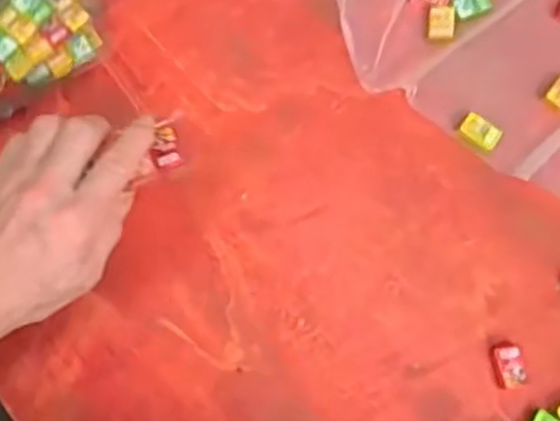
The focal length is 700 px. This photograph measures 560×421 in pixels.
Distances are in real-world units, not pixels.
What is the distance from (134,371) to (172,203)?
0.11m

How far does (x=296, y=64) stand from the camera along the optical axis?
504mm

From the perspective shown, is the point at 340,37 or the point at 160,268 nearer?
the point at 160,268

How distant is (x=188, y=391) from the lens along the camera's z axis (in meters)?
0.44

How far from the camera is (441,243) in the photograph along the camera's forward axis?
50.1 centimetres

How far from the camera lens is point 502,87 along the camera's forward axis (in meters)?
0.53

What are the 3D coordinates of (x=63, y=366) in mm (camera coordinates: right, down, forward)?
(-136, 99, 427)

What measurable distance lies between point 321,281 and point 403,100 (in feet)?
0.46

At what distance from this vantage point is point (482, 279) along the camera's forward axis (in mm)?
501

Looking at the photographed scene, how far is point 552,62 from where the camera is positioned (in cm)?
54.6

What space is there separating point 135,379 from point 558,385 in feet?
0.88

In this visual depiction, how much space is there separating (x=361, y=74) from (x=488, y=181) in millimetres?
111

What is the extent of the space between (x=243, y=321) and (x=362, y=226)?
103 mm

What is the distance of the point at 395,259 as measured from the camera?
0.49 m

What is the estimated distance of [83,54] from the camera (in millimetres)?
456

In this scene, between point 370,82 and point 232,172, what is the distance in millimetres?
117

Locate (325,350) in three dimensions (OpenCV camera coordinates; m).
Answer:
(0.026, 0.089, 0.469)

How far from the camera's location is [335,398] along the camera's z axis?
0.47 m

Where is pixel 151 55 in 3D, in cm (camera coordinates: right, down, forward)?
(-9.1, -10.9, 48.1)
